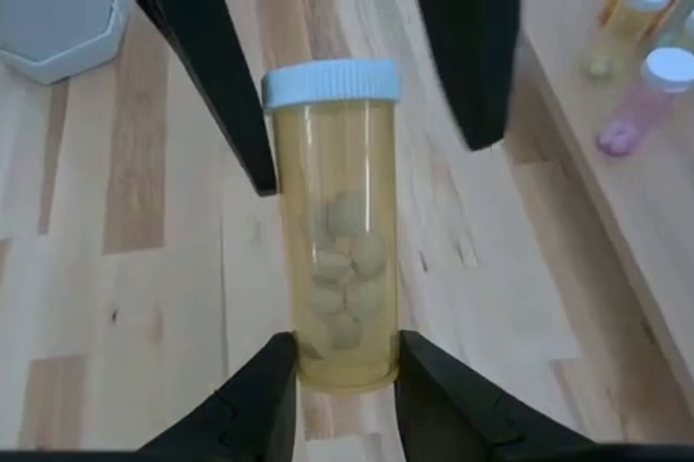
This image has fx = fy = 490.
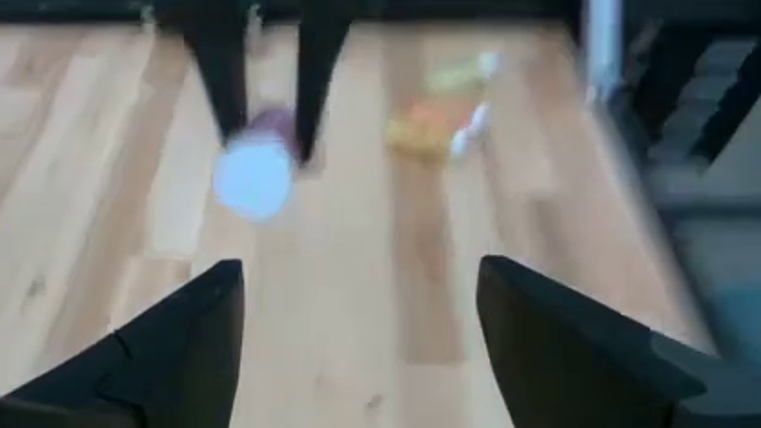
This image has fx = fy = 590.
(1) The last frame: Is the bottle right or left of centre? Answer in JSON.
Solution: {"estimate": "left"}
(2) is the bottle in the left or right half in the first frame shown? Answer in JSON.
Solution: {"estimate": "right"}
